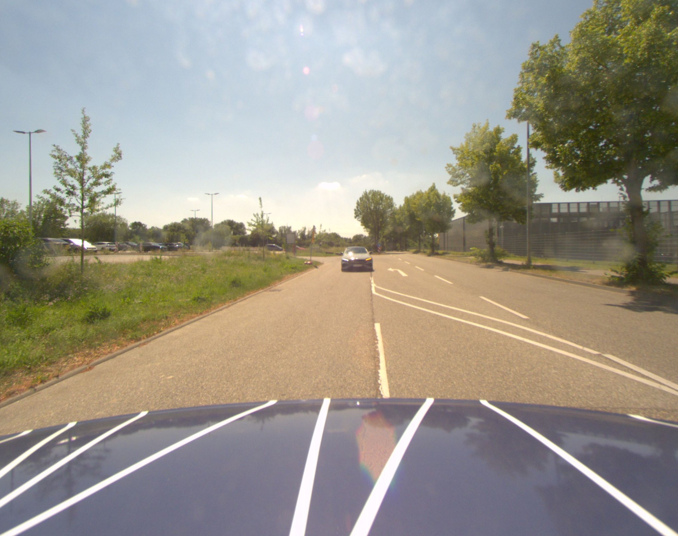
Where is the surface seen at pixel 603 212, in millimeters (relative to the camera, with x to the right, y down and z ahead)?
(36720, -7809, 43563)

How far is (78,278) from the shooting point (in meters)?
7.79

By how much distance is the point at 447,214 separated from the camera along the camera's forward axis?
118ft

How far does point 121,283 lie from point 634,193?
15025mm

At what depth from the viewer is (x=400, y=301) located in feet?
29.5

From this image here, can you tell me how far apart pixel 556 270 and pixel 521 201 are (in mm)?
4122

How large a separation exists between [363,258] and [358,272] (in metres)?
0.98

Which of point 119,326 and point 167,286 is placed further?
point 167,286

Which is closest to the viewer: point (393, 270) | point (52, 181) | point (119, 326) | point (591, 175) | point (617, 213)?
point (119, 326)

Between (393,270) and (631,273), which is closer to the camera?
(631,273)

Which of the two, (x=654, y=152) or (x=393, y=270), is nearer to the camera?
(x=654, y=152)

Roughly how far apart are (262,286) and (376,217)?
143ft

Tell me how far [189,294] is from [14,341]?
4.61 meters

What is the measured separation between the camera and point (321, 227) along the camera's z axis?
4826 centimetres

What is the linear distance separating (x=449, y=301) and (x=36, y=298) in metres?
10.3

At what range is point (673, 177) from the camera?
344 inches

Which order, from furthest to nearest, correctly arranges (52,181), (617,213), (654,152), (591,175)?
(591,175) > (617,213) > (654,152) > (52,181)

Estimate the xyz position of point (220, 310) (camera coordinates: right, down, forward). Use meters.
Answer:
(-3.09, 1.08, 7.89)

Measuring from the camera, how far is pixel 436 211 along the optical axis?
114 feet

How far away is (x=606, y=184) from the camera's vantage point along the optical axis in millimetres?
10593

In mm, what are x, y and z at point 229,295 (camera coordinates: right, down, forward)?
(-3463, 832, 9476)

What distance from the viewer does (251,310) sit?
8013 mm

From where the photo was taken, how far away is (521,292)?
33.6 feet
